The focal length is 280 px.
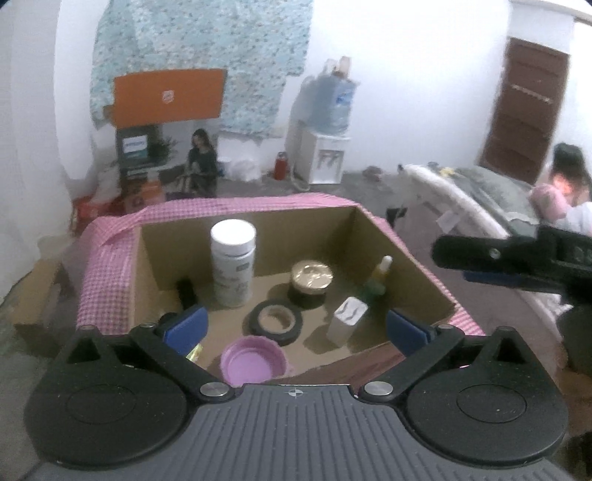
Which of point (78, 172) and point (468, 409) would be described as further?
point (78, 172)

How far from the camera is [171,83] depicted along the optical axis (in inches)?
32.05

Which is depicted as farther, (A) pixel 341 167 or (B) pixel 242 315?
(A) pixel 341 167

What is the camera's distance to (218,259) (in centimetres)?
30.4

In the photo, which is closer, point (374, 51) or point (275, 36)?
point (275, 36)

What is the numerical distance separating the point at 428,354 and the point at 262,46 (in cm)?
179.9

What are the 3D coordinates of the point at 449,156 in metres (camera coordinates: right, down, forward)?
(1.491, -0.883, 2.345)

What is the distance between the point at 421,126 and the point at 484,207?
5.726 feet

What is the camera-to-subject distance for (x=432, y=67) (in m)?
1.73

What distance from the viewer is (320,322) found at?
35.3cm

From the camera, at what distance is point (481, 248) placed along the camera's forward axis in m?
0.12

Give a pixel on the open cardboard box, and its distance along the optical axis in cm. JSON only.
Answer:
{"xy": [414, 273], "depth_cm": 30.7}

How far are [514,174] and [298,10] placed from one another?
2493 mm

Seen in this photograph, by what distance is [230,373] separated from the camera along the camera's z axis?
265 millimetres

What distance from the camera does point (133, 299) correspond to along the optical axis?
203 millimetres

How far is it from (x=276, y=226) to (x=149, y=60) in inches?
60.49

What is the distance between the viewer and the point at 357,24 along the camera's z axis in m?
1.40

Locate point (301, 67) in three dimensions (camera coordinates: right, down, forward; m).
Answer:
(0.026, -1.143, 1.515)
